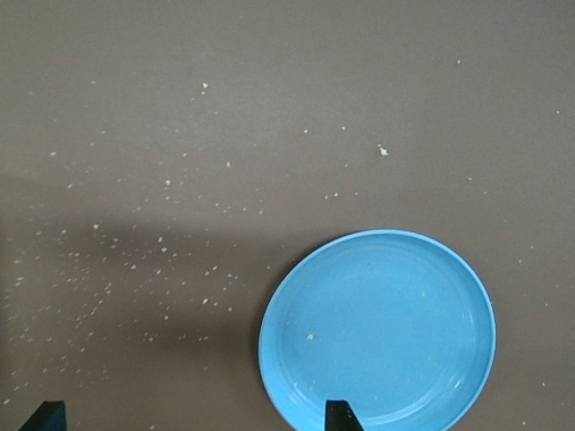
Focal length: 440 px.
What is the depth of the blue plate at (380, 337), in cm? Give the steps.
Actual span ≈ 19.7 cm
Opposite edges: (261, 327), (494, 352)
Span in the image = √((494 - 261)² + (352 - 327)²) = 234 px
Distance from the camera = focal length · actual span / span in the image = 440 · 19.7 / 234 = 37.0 cm
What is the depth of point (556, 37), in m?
0.352
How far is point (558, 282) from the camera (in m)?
0.386
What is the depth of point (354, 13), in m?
0.343
